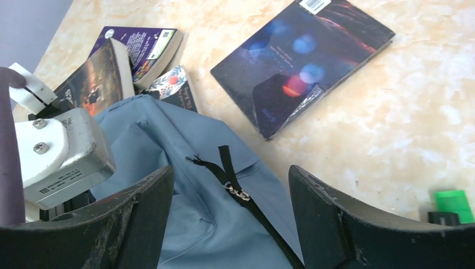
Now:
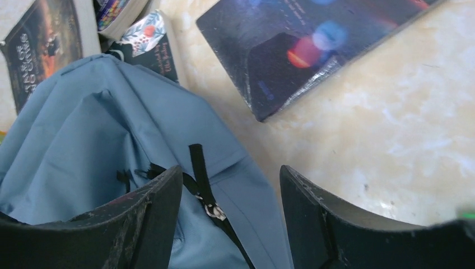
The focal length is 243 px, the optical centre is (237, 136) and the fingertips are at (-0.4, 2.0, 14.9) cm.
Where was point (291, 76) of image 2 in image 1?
[287, 103]
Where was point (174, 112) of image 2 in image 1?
[200, 131]
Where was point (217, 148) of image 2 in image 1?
[237, 153]
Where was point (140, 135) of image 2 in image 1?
[175, 149]
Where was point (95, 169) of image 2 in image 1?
[138, 179]
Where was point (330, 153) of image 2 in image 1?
[324, 159]
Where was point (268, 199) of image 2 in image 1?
[282, 191]
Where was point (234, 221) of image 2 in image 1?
[257, 202]
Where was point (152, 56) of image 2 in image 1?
[175, 98]
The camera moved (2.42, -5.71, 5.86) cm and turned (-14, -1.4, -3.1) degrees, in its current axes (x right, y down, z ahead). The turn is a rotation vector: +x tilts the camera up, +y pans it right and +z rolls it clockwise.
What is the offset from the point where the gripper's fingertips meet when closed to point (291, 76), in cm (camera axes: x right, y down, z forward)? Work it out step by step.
Match in image 1: (287, 103)
Lens distortion: small
With the camera's turn undone = (287, 103) rotated by (14, 1.4, 3.1) degrees = (300, 42)
Parallax in y = 42 − 76 = -34 px
Pixels from centre = 42 − 136 = -94 px
Depth = (focal length × move down − pixels from centre × move ahead) / parallax = (243 × (-5.71) − (-94) × 5.86) / (-34) = (-1387.53 − (-550.84)) / (-34) = -836.69 / (-34) = 24.6 cm
Right of the camera = (x − centre x) × depth / focal length = (291 − 237) × 24.6 / 243 = 5.5 cm
Down from the camera = (y − centre y) × depth / focal length = (76 − 136) × 24.6 / 243 = -6.1 cm
From the fingertips = (right, down, depth) − fingertips = (5.5, -6.1, 24.6) − (-0.4, 2.0, 14.9) = (5.9, -8.1, 9.7) cm
Between the fingers? no
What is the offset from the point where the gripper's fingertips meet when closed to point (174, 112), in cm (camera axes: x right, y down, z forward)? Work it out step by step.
Match in image 1: (200, 131)
Lens distortion: small
With the camera's turn undone = (200, 131) rotated by (14, 1.4, 3.1) degrees = (207, 68)
Parallax in y = 68 − 112 = -44 px
Pixels from centre = 68 − 136 = -68 px
Depth = (focal length × move down − pixels from centre × move ahead) / parallax = (243 × (-5.71) − (-68) × 5.86) / (-44) = (-1387.53 − (-398.48)) / (-44) = -989.05 / (-44) = 22.5 cm
Right of the camera = (x − centre x) × depth / focal length = (174 − 237) × 22.5 / 243 = -5.8 cm
Down from the camera = (y − centre y) × depth / focal length = (112 − 136) × 22.5 / 243 = -2.2 cm
From the fingertips = (right, down, depth) − fingertips = (-5.8, -2.2, 22.5) − (-0.4, 2.0, 14.9) = (-5.4, -4.2, 7.6) cm
Between the fingers? no
